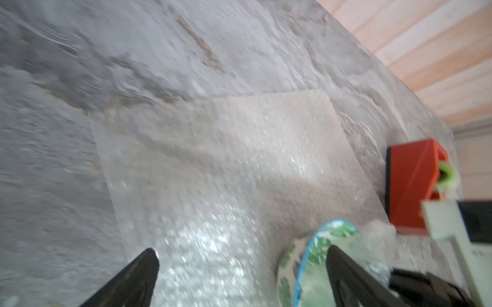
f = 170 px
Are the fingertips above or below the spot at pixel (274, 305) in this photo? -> above
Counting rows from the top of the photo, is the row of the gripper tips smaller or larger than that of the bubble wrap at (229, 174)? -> larger
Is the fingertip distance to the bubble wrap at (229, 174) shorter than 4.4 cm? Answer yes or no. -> no
